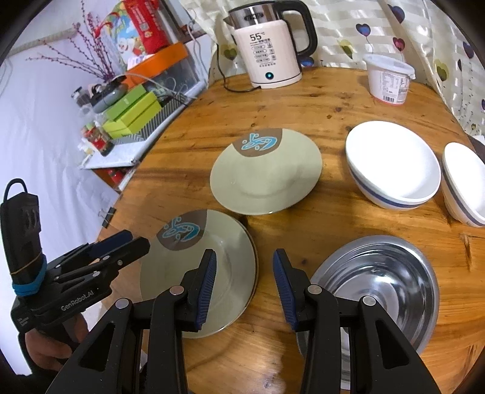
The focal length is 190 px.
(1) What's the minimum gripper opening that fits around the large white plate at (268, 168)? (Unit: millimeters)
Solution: 149 millimeters or so.
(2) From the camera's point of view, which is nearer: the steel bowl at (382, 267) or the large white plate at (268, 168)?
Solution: The steel bowl is nearer the lens.
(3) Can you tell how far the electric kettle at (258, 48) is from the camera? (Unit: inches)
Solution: Close to 12.3 inches.
